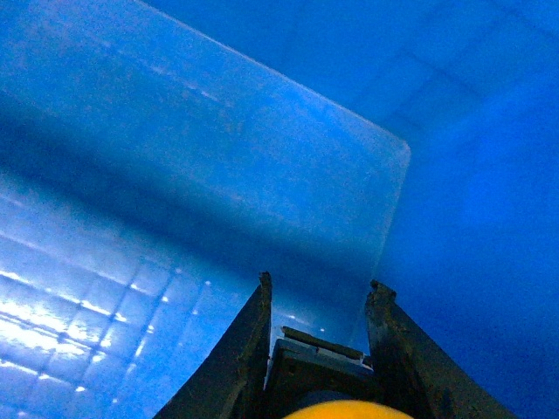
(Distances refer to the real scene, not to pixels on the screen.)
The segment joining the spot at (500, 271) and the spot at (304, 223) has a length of 131 mm.
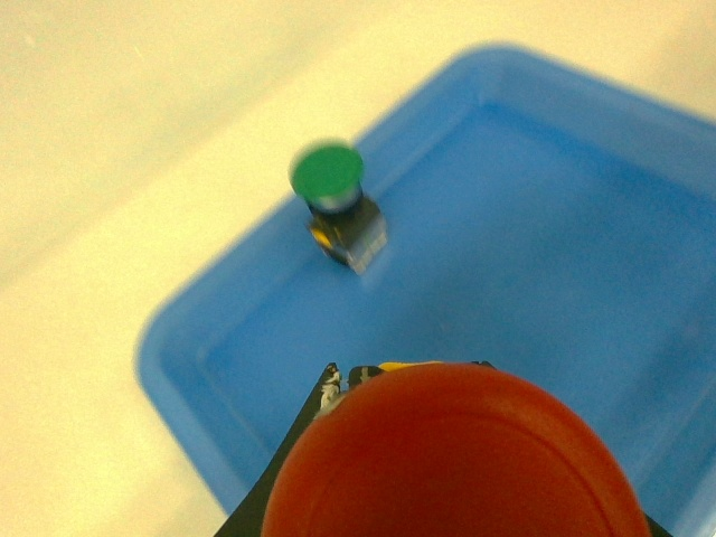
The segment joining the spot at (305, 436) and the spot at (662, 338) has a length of 228 mm.
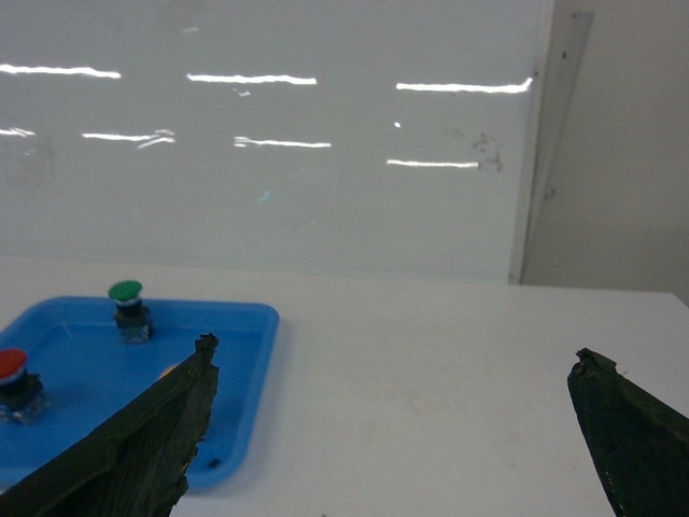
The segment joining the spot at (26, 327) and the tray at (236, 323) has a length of 253 mm.
